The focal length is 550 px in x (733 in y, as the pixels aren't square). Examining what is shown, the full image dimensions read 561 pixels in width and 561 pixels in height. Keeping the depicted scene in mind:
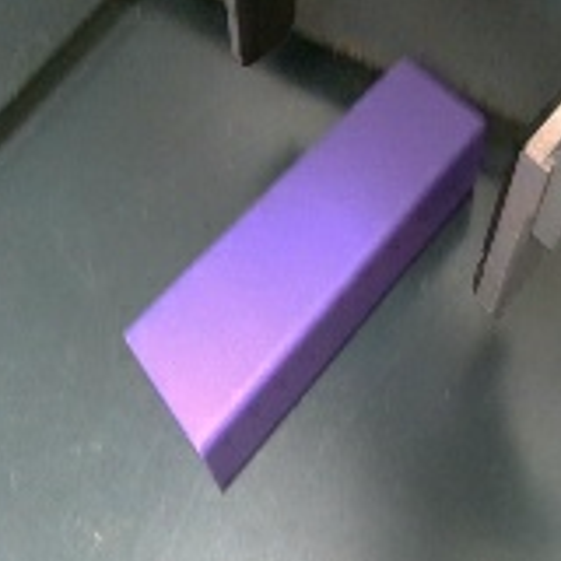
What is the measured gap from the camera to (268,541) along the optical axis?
0.129m

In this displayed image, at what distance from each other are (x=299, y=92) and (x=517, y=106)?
73 millimetres

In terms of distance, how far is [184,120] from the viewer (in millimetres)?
192

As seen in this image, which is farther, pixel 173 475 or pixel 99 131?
pixel 99 131

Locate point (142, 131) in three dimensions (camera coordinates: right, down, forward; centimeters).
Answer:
(-4.7, -3.9, 19.2)

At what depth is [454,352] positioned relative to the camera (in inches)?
5.61

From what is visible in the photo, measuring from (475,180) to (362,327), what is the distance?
0.052 metres

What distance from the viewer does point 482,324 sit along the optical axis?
0.476 ft

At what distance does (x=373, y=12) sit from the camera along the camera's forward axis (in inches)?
6.93

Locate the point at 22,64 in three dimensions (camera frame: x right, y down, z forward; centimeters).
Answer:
(-8.9, -5.6, 19.6)

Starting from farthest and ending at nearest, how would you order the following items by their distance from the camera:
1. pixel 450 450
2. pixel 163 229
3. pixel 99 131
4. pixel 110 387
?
pixel 99 131 > pixel 163 229 > pixel 110 387 > pixel 450 450

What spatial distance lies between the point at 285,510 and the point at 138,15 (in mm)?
160

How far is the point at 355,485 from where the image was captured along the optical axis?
13.2 cm

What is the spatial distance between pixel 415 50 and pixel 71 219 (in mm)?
116

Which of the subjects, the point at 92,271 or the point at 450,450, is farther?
the point at 92,271

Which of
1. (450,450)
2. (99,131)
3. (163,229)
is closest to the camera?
(450,450)

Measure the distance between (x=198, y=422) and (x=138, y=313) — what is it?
1.88 inches

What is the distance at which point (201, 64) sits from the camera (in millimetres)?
204

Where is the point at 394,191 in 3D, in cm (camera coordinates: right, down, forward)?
(3.0, -1.8, 14.2)

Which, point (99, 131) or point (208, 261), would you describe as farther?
point (99, 131)

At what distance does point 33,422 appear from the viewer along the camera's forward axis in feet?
0.494

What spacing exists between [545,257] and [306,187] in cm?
7.0

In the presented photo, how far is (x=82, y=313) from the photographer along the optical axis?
0.536ft
